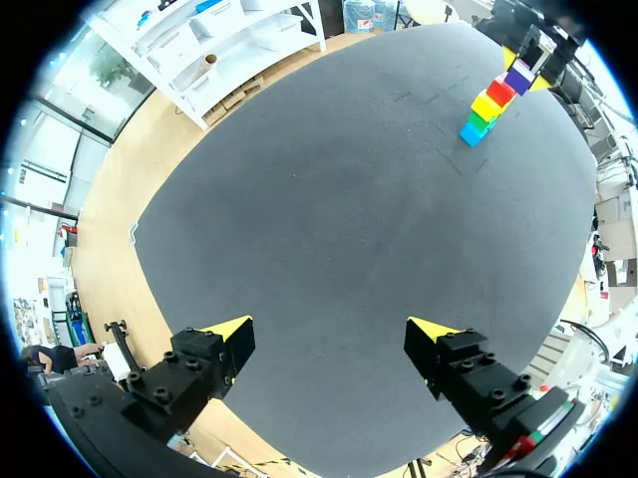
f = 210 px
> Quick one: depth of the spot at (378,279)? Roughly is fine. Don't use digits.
twenty-four centimetres
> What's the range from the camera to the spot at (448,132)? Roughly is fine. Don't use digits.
twenty-five centimetres
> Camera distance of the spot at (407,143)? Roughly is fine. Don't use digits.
twenty-five centimetres
